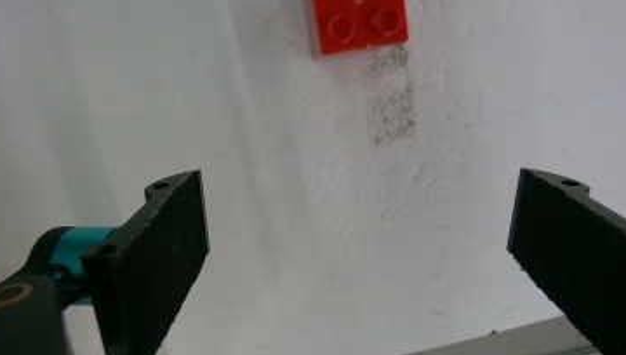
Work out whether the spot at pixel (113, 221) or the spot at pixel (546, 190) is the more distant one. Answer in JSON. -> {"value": "spot at pixel (113, 221)"}
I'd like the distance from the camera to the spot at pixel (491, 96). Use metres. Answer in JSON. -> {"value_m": 0.183}
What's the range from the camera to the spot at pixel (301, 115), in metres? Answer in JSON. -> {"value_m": 0.177}
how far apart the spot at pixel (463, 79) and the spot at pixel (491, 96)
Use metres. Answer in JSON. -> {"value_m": 0.017}
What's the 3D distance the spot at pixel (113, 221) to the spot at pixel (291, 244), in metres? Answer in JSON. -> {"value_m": 0.086}
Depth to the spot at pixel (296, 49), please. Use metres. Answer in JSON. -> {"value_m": 0.170}
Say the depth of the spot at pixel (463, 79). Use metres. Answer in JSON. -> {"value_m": 0.180}
